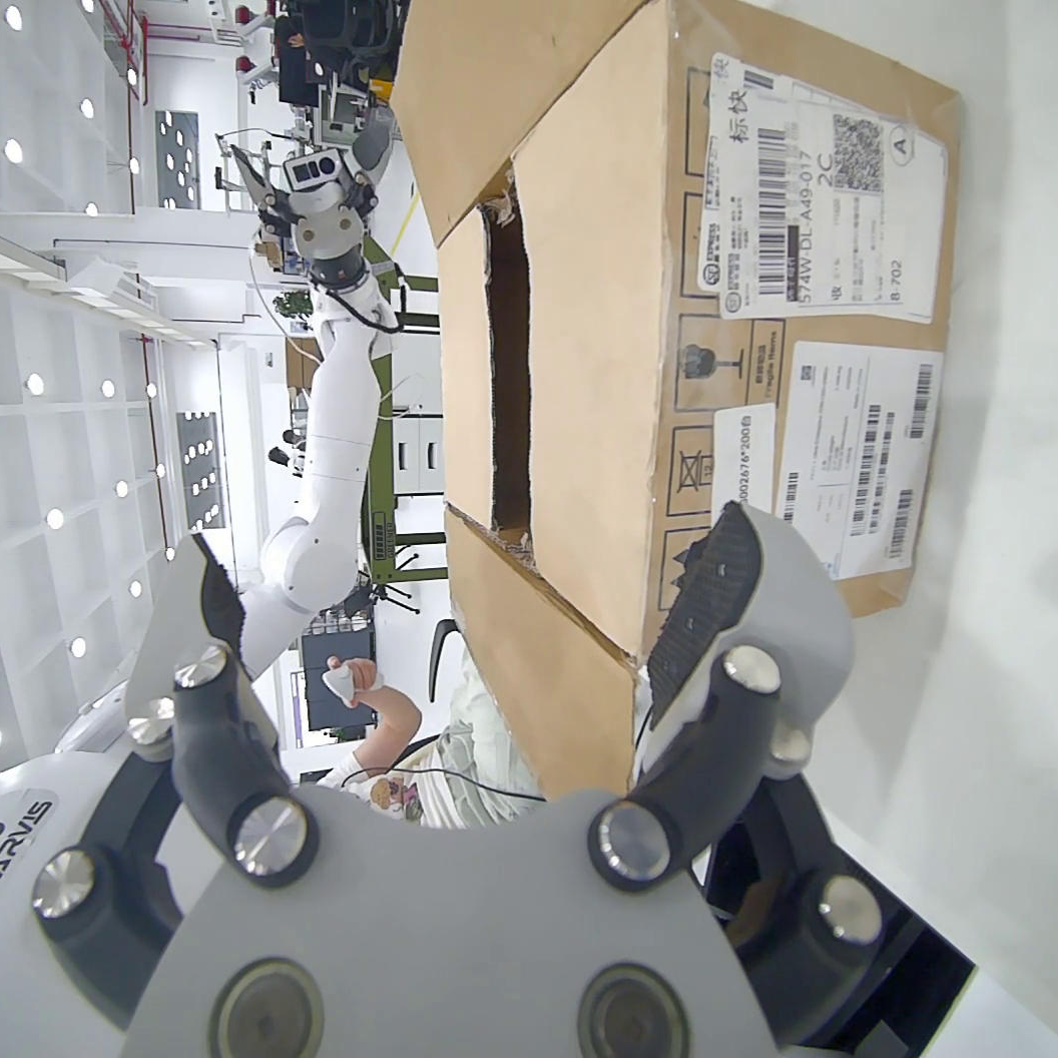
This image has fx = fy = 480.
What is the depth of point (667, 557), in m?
0.18
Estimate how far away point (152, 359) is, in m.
6.63
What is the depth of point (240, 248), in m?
5.15
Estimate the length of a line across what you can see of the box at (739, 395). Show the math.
Actual span: about 31.1 cm
Edges: (444, 395), (936, 395)
Span in the image = 936 - 444 = 492 px
